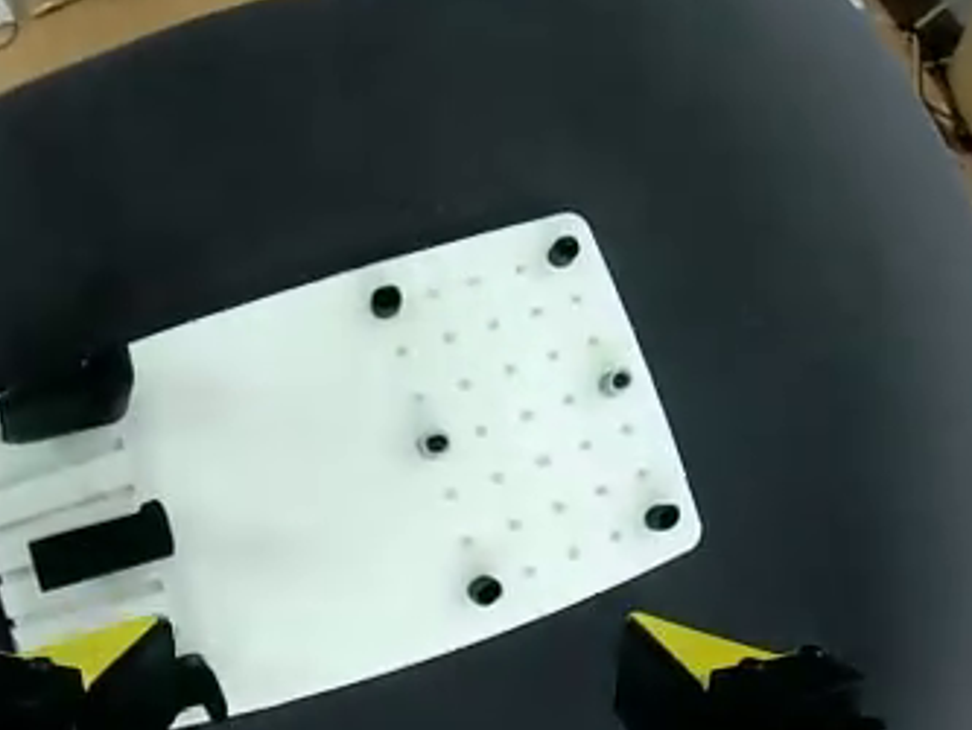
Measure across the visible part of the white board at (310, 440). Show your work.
Physical size ≈ 15.5 cm
Edges: (265, 302), (387, 670)
Size in the image = √((387 − 265)² + (670 − 302)²) = 388 px
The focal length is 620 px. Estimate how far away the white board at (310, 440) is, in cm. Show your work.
Depth = focal length × physical size / size in the image = 620 × 15.5 / 388 = 24.8 cm
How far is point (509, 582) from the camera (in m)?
0.235
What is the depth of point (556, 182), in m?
0.271
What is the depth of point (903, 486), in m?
0.265
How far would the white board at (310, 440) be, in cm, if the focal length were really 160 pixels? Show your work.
Depth = focal length × physical size / size in the image = 160 × 15.5 / 388 = 6.4 cm
